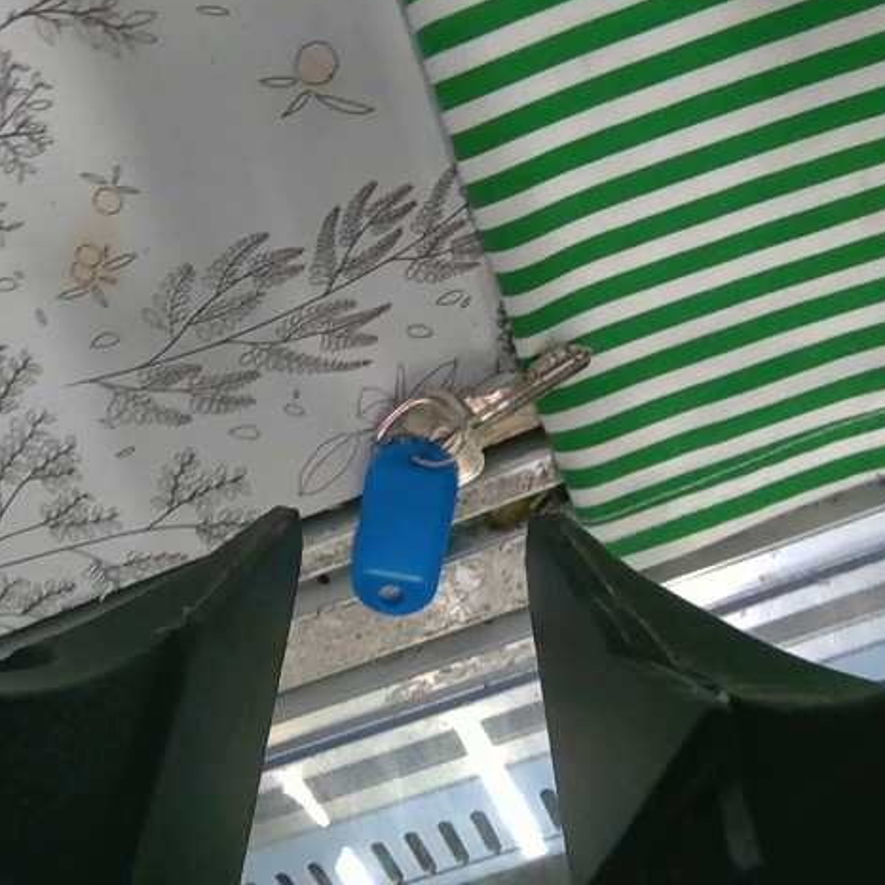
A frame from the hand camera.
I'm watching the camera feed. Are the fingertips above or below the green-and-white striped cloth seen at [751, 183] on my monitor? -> Below
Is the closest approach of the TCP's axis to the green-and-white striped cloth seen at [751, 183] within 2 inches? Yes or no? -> No
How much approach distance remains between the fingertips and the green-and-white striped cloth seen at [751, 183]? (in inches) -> 2.1 inches
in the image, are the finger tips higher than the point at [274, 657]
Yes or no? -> Yes
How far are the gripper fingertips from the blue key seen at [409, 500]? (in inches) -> 1.0 inches
